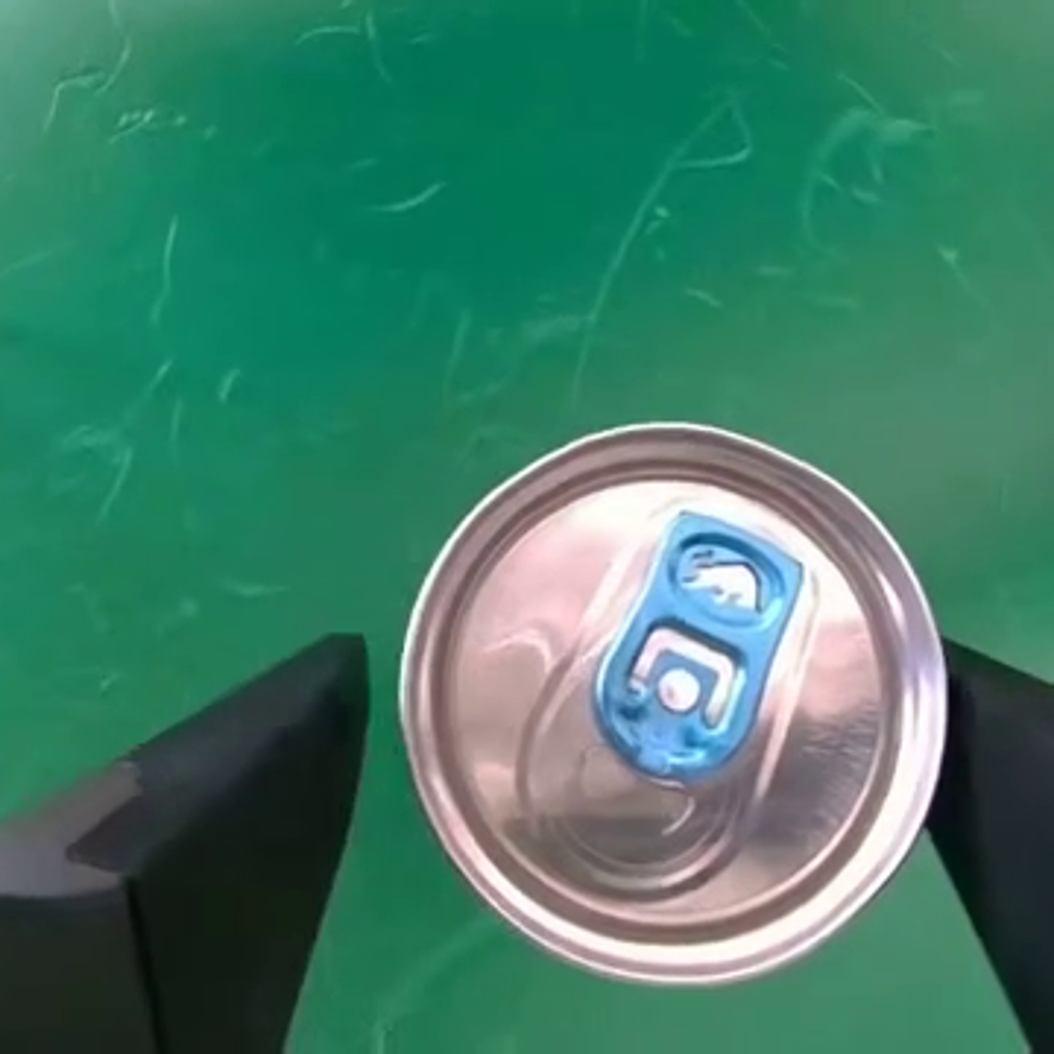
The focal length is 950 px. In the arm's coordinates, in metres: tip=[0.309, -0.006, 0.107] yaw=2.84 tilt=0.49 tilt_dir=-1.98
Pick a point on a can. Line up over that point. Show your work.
Can: at (674, 698)
Spot straight below the gripper: (660, 692)
Error right in the picture ~ -0.001 m
Error up in the picture ~ 0.000 m
Picture right, in the arm's axes = (cos(yaw), sin(yaw)) = (cos(2.84), sin(2.84)) = (-0.955, 0.297)
Picture up, in the arm's axes = (-sin(yaw), cos(yaw)) = (-0.297, -0.955)
Move = error right * picture right + error up * picture up = -0.001 * (-0.955, 0.297) + 0.000 * (-0.297, -0.955) = (0.001, 0.000) m
Target = tip + move = (0.309, -0.006) + (0.001, 0.000) = (0.310, -0.006) m
Length of the move = sqrt(0.001**2 + 0.000**2) = 0.001 m
Lined up already (within 0.02 m)? 0.001 < 0.02, so yes
